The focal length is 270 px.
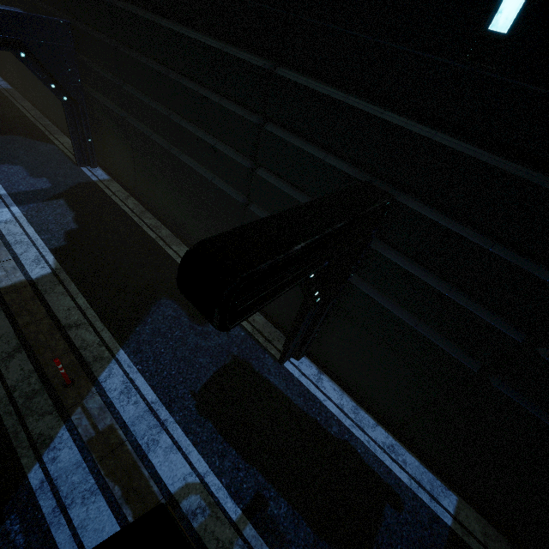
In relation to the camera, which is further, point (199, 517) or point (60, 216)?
point (60, 216)

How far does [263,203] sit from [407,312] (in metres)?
3.88

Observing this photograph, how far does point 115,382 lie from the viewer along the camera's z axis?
19.8ft

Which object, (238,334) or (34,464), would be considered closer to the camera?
(34,464)

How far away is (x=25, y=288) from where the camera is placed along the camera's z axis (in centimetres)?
713

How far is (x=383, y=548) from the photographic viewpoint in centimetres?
508

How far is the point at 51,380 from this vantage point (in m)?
5.76

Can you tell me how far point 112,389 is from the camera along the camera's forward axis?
5949mm

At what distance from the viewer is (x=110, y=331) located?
6.86 m

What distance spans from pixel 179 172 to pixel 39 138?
998 centimetres

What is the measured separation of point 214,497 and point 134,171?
10.7m

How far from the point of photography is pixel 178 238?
1008cm

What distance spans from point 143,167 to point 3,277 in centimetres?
541

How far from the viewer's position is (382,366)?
626 cm

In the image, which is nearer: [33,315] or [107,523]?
[107,523]

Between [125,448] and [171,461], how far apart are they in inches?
35.8

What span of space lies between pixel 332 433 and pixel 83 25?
46.2 feet

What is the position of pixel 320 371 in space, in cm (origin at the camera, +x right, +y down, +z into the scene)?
(125, 263, 747)

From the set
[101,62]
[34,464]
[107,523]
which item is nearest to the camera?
[107,523]

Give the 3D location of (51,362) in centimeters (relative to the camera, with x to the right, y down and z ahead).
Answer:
(-489, 192, 600)

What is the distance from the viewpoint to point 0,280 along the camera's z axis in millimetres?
7121

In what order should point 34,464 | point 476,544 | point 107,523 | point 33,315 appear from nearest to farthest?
point 107,523 < point 34,464 < point 476,544 < point 33,315

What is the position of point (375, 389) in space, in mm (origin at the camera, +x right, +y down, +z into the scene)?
(2453, 2808, 6680)
